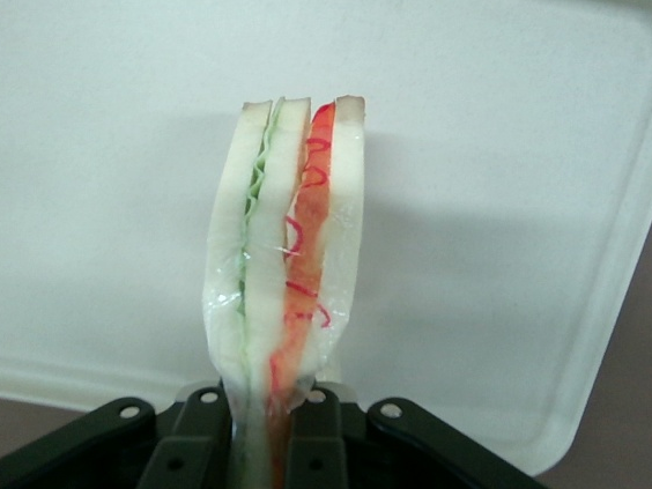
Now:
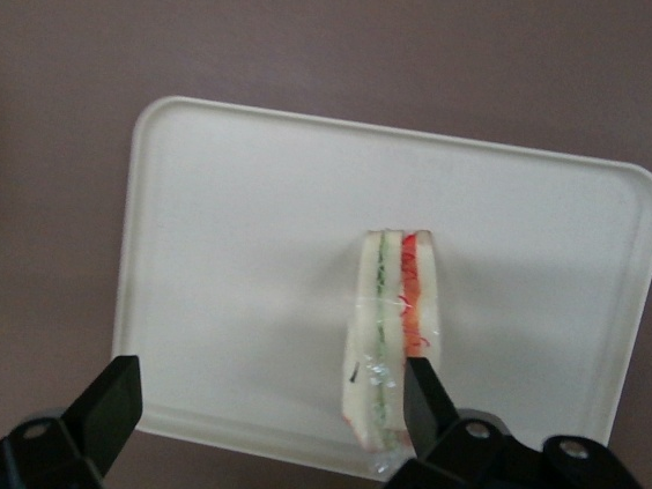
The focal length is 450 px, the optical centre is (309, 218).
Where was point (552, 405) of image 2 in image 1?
[522, 344]
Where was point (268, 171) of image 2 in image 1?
[124, 0]
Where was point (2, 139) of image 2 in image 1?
out of view
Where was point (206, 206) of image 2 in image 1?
[30, 56]
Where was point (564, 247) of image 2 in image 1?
[555, 126]
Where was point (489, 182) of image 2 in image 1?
[455, 24]
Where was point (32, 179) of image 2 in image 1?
out of view
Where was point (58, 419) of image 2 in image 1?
on the gripper
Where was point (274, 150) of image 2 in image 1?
out of view
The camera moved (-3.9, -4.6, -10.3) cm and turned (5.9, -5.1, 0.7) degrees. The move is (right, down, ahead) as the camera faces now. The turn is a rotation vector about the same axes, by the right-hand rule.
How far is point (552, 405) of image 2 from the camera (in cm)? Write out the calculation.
Match in image 1: (522, 344)
Lens distortion: small
Without the rotation = (522, 344) rotated by (-5.9, 5.1, -0.7) degrees = (584, 400)
Disparity in x = 584 - 552 = 32 px
Pixels from centre = 584 - 309 = 275 px
Depth = (focal length * move right - pixels from centre * move ahead) / disparity = (450 * (-3.9) - 275 * (-10.3)) / 32 = (-1755 - (-2832.5)) / 32 = 1077.5 / 32 = 33.7 cm
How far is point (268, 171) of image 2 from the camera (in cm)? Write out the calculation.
Match in image 1: (124, 0)
Lens distortion: small
Without the rotation = (124, 0) rotated by (-5.9, 5.1, -0.7) degrees = (174, 62)
Disparity in y = 62 - 171 = -109 px
Pixels from centre = 62 - 218 = -156 px
Depth = (focal length * move down - pixels from centre * move ahead) / disparity = (450 * (-4.6) - (-156) * (-10.3)) / (-109) = (-2070 - 1606.8) / (-109) = -3676.8 / (-109) = 33.7 cm
